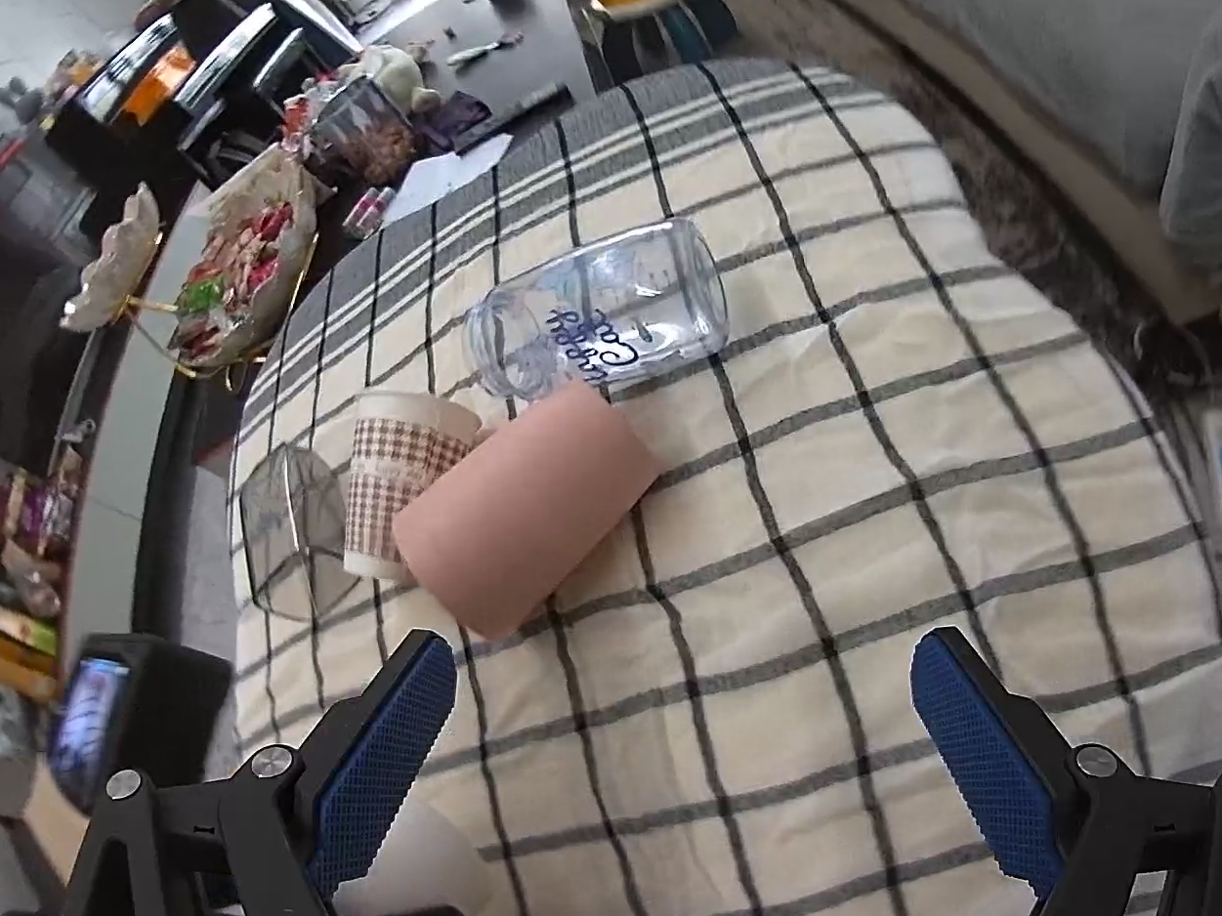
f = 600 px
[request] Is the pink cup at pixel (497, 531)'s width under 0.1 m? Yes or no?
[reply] Yes.
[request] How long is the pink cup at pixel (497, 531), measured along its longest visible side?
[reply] Around 0.105 m.
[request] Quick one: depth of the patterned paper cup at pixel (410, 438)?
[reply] Around 0.272 m.
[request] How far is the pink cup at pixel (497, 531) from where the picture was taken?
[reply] Around 0.230 m.
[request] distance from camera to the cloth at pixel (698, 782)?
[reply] Around 0.225 m.
